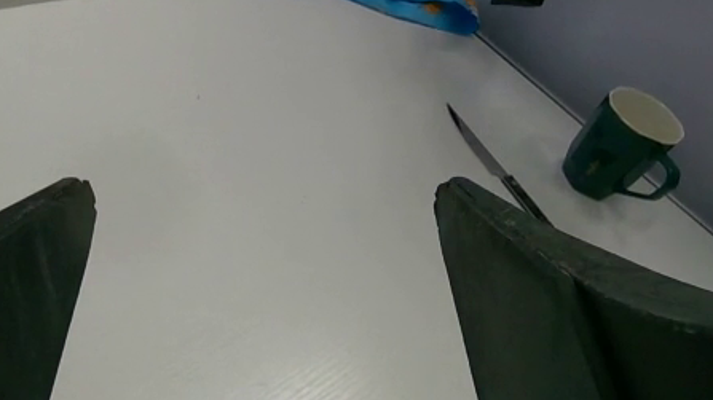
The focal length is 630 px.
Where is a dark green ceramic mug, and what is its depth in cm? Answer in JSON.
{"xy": [629, 134], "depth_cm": 62.7}
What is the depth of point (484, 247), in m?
0.113
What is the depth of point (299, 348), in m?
0.474
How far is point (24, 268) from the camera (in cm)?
11.0
